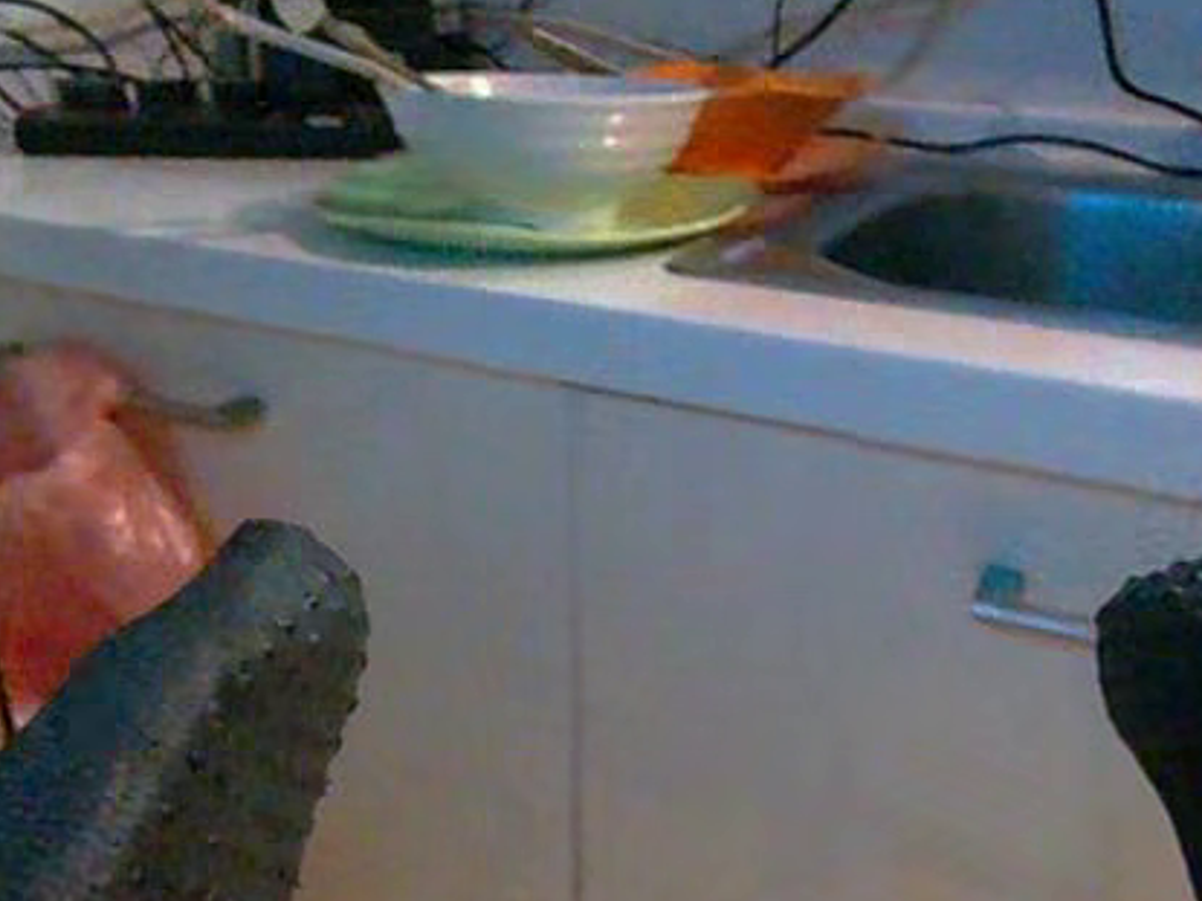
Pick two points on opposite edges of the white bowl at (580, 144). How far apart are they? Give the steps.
Real span ≈ 12.9 cm
Endpoints: (406, 144), (682, 144)
Apparent span = 682 - 406 = 276 px
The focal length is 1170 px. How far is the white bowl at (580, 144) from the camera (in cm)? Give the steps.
Depth = focal length × real span / apparent span = 1170 × 12.9 / 276 = 54.7 cm
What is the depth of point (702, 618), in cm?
50.7
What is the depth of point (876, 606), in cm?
46.4
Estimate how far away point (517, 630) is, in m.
0.560
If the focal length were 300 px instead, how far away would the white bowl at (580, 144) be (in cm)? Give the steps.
Depth = focal length × real span / apparent span = 300 × 12.9 / 276 = 14.0 cm
